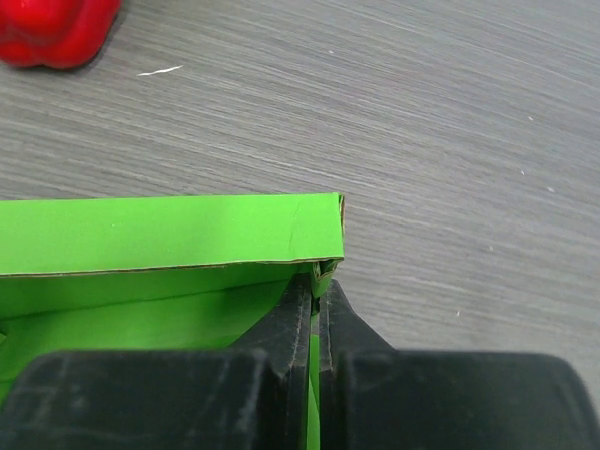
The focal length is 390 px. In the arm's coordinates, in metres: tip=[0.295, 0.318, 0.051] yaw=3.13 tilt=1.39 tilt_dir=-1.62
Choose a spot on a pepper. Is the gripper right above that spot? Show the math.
Pepper: at (56, 34)
Spot straight below the gripper: (314, 287)
Error right in the image ≈ -0.126 m
Error up in the image ≈ 0.117 m
Image right, in the arm's axes = (cos(yaw), sin(yaw)) = (cos(3.13), sin(3.13)) = (-1.000, 0.012)
Image up, in the arm's axes = (-sin(yaw), cos(yaw)) = (-0.012, -1.000)
Move = error right × image right + error up × image up = -0.126 × (-1.000, 0.012) + 0.117 × (-0.012, -1.000) = (0.125, -0.119) m
Target = tip + move = (0.295, 0.318) + (0.125, -0.119) = (0.420, 0.199) m
Distance to move = √(0.125² + (-0.119)²) = 0.173 m
Lined up (within 0.02 m)? 0.173 ≥ 0.02, so no
